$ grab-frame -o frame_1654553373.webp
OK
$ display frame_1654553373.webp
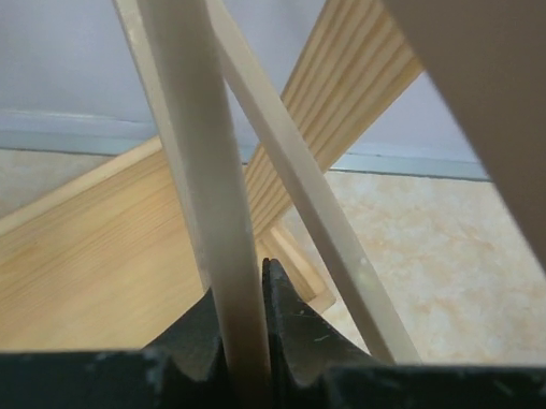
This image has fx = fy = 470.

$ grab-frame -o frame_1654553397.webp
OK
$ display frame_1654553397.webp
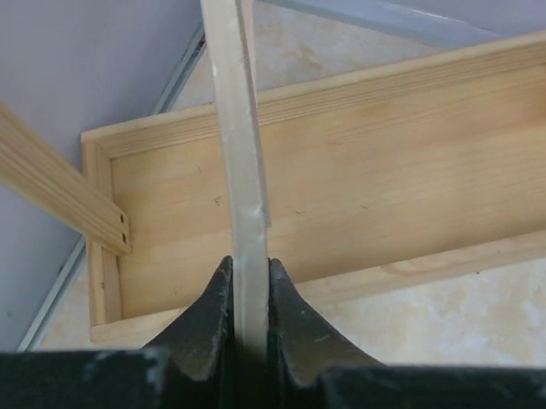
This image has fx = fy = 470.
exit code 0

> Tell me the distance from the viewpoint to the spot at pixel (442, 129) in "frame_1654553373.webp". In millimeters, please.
About 524mm.
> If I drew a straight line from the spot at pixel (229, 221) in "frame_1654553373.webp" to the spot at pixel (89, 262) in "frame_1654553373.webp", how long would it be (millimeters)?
About 422mm.
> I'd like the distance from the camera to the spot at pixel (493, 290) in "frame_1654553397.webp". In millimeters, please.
About 474mm.
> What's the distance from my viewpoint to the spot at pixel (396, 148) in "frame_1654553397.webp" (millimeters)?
About 536mm.
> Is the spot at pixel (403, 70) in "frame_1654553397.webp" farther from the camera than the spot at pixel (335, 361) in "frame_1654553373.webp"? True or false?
True.
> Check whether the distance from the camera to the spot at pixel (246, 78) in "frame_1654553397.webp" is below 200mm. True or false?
True.
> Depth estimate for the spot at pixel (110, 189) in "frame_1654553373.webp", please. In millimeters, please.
About 464mm.
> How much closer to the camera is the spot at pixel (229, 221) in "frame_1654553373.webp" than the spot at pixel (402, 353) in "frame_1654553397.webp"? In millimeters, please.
378mm.
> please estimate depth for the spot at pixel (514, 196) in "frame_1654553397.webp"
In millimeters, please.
About 504mm.
